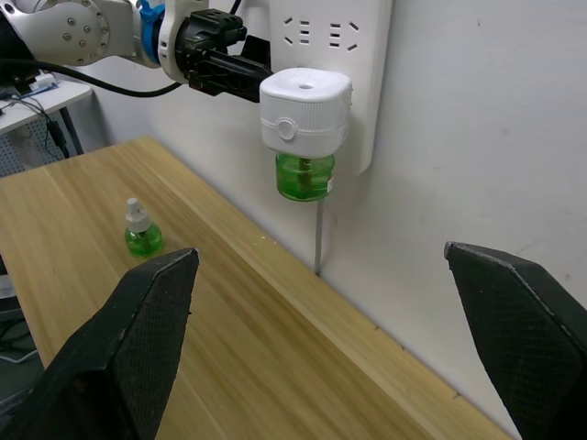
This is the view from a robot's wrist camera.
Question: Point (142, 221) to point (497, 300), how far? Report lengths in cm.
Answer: Close to 44.0 cm.

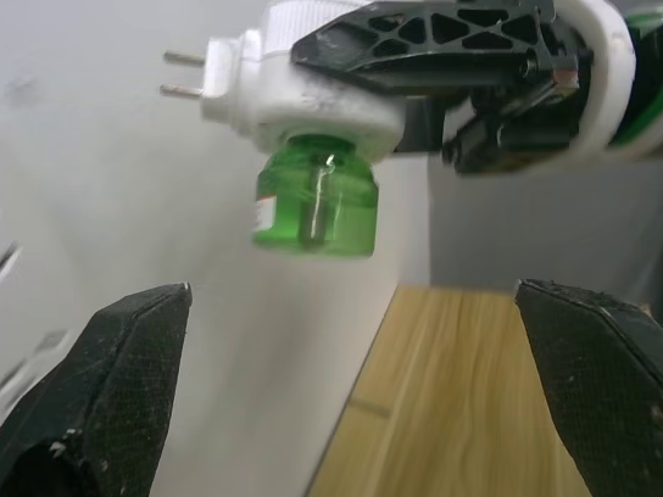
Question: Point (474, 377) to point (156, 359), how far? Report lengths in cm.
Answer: Close to 45.3 cm.

